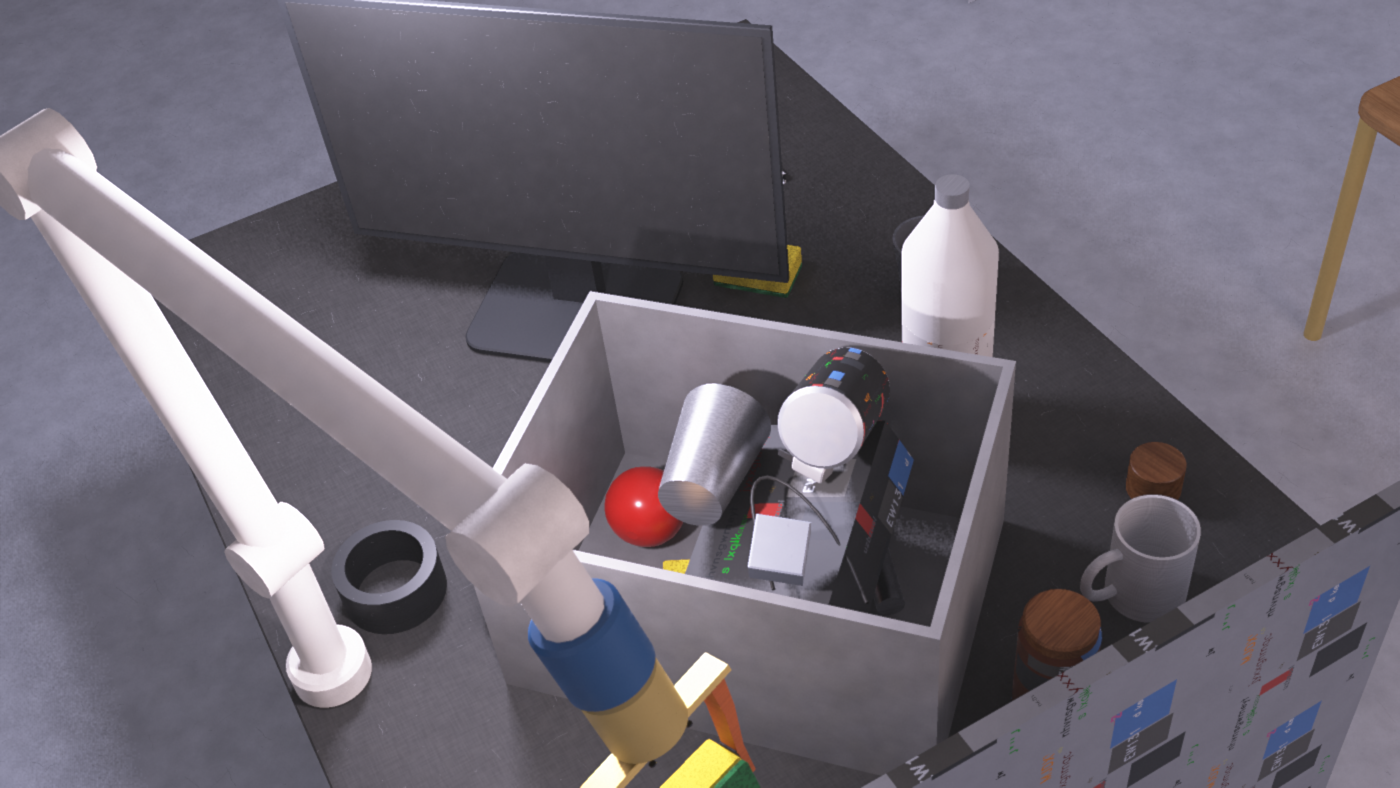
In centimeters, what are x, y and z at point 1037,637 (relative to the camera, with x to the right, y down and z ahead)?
(27.3, 19.7, 125.5)

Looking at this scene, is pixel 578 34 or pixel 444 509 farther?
pixel 578 34

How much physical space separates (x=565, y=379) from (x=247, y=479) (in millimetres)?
302

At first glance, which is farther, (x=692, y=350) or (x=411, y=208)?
(x=411, y=208)

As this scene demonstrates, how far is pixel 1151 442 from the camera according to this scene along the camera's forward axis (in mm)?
1501

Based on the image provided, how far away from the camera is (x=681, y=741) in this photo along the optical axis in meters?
1.367

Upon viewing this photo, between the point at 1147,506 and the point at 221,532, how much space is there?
913 millimetres

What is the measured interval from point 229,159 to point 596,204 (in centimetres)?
173.4

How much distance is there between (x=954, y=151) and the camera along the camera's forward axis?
9.595 feet

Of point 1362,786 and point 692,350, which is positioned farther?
point 1362,786

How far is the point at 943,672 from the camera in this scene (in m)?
1.217

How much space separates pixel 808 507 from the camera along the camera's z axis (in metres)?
1.356

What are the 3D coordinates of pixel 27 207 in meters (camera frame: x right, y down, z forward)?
(-0.464, -0.129, 1.070)

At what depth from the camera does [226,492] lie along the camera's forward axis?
1.246m

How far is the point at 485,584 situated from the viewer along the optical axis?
0.874 m

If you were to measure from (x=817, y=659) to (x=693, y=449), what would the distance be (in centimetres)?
22.4

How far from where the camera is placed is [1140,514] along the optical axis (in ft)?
4.607
